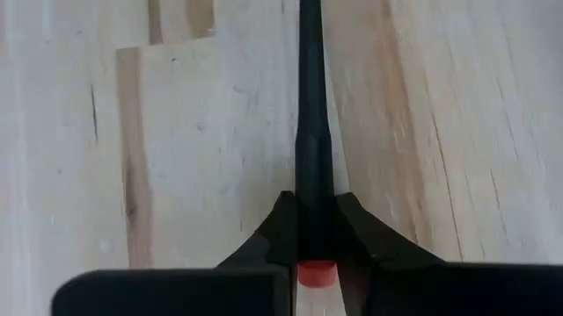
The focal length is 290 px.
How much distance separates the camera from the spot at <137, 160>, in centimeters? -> 11.4 centimeters
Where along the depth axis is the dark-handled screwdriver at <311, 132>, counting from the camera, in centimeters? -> 10.6 centimeters
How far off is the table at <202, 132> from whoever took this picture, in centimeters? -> 11.5 centimeters
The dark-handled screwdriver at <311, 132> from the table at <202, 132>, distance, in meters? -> 0.044 meters
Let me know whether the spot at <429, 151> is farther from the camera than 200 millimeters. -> Nope
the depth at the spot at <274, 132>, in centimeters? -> 11.5 centimeters
